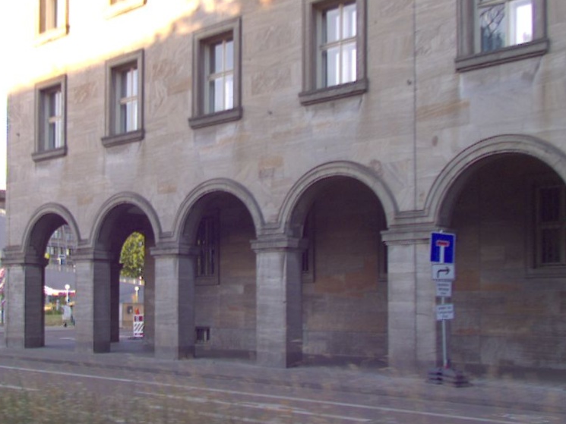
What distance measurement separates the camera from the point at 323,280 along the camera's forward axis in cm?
2193

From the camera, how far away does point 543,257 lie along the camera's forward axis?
742 inches

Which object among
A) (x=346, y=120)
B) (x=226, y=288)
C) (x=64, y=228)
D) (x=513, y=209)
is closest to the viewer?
(x=346, y=120)

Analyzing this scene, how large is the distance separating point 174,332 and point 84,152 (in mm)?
6644

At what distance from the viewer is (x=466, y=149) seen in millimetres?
16215

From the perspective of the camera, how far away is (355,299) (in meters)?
21.3

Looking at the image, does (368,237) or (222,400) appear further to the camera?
(368,237)

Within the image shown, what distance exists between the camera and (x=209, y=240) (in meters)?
24.8

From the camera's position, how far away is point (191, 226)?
20.9 m

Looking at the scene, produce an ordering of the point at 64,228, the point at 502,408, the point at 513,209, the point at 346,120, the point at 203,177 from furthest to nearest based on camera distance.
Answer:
the point at 64,228 → the point at 203,177 → the point at 513,209 → the point at 346,120 → the point at 502,408

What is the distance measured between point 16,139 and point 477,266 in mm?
15746

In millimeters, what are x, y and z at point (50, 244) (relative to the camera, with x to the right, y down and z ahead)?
(-8350, 1098, 26400)

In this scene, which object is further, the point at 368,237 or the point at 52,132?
the point at 52,132

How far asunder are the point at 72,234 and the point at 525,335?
43.7ft

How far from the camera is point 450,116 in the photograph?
16.5m

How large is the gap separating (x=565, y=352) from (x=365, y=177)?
6.00 meters

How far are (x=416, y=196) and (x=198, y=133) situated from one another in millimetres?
6631

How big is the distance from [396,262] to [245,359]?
201 inches

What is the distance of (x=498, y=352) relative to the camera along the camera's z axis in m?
18.9

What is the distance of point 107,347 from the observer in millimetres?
22776

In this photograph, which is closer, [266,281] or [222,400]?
[222,400]

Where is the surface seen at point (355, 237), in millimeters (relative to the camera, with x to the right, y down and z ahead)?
(1927, 708, 21477)

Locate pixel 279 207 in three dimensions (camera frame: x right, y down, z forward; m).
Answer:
(-0.12, -0.09, 18.78)
